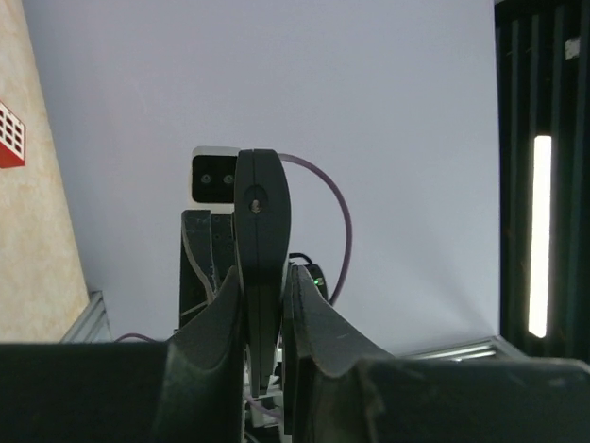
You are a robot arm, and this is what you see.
i need the depth for the remote located at x=261, y=211 4.0 in.
Tell me if the surface at x=412, y=258 is beyond 91 in from the camera. Nope.
What depth does the camera see the surface at x=540, y=300 at? 93.3 in.
How far away does the surface at x=536, y=178 sit from the point where this was shot? 88.7 in.
Looking at this photo, what's the depth of the surface at x=392, y=333? 39.7 in.
distance from the surface at x=297, y=234 to the surface at x=536, y=178? 74.0 in.
